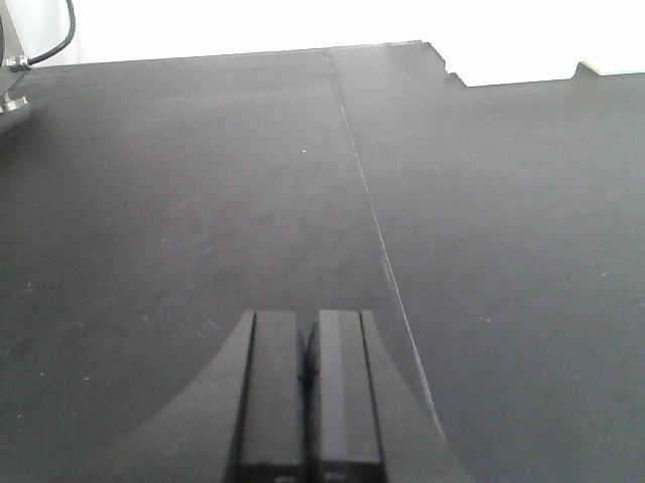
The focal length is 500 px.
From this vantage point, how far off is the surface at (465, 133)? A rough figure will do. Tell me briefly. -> Somewhere near 501 millimeters.
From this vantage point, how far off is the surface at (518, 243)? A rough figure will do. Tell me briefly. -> Somewhere near 354 millimeters.
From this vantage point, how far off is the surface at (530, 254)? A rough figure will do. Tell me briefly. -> Somewhere near 344 millimeters.
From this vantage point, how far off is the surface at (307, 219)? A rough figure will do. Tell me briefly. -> Somewhere near 395 millimeters.
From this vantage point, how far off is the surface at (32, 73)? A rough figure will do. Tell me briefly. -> Somewhere near 740 millimeters.
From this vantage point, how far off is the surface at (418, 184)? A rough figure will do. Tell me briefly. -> Somewhere near 428 millimeters.
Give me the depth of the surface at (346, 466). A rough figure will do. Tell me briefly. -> I'd estimate 71 millimeters.
